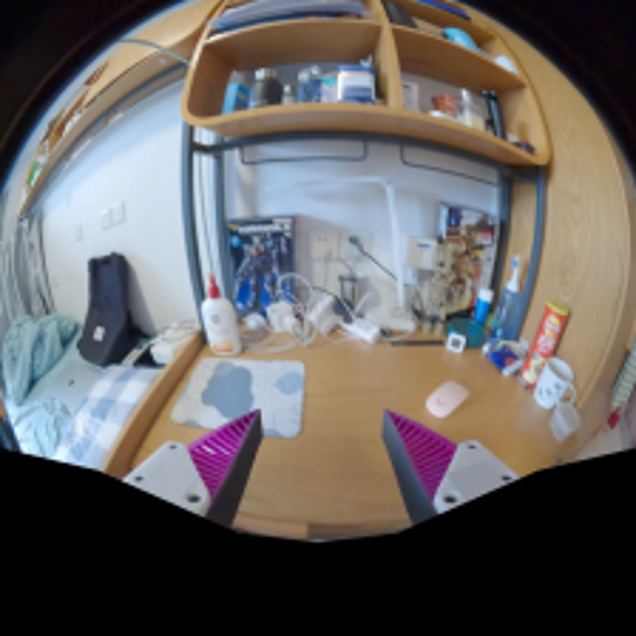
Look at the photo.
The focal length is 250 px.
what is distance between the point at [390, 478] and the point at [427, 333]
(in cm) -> 46.6 centimeters
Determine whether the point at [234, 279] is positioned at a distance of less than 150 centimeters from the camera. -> Yes
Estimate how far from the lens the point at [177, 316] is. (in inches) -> 35.5 inches
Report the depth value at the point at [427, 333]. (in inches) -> 26.6 inches
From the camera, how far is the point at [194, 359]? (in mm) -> 585 millimeters
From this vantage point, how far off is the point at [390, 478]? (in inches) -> 12.1 inches
